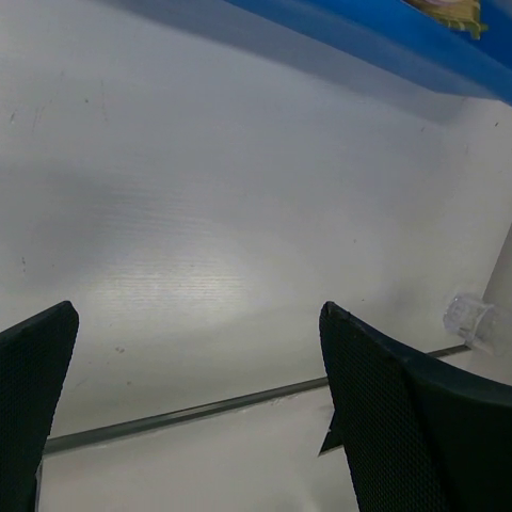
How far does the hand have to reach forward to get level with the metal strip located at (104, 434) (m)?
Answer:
0.041 metres more.
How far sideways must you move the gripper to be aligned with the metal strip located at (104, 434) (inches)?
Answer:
Probably 3.8 inches to the left.
